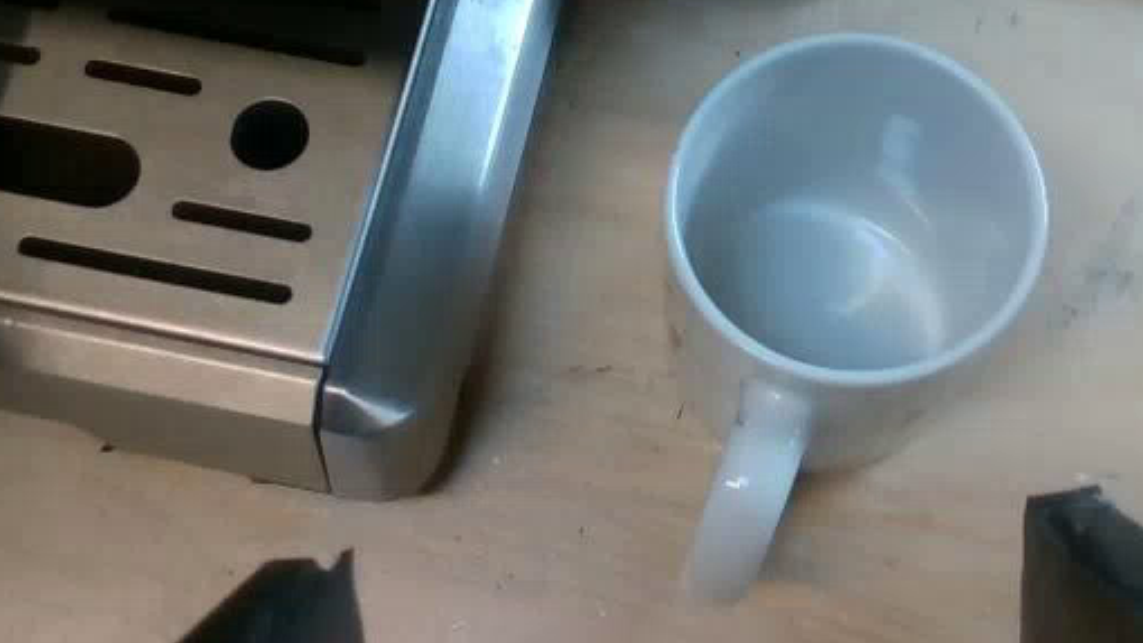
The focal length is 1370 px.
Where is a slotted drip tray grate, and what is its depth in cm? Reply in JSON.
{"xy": [117, 169], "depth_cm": 33.8}
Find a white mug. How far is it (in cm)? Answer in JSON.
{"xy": [857, 238], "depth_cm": 37.4}
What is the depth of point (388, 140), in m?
0.333
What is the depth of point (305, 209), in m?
0.327
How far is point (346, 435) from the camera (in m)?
0.316
